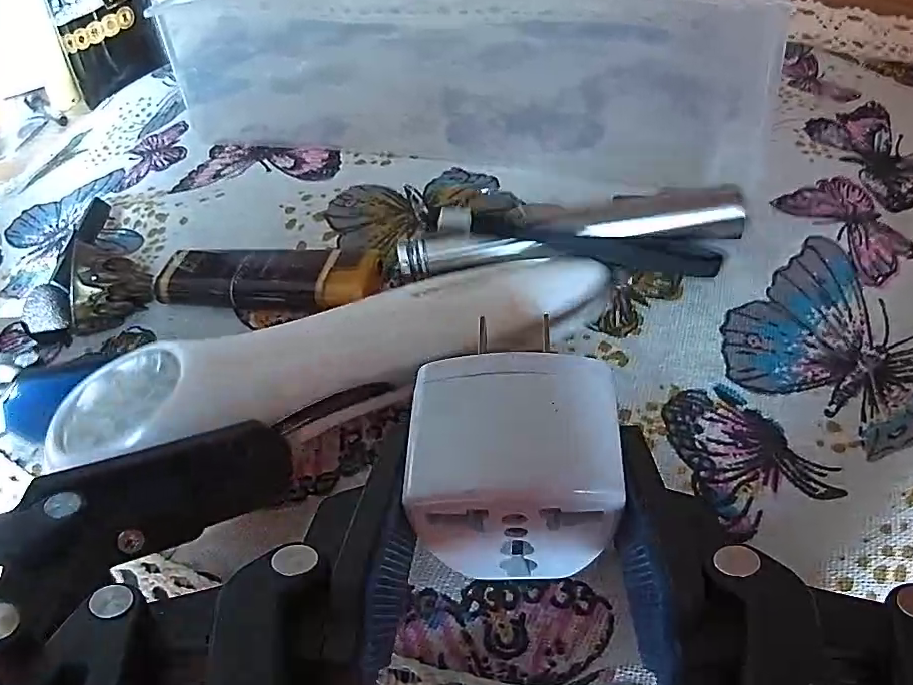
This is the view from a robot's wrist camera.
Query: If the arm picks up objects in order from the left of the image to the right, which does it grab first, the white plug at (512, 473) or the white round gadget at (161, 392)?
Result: the white round gadget
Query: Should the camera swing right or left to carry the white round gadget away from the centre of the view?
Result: right
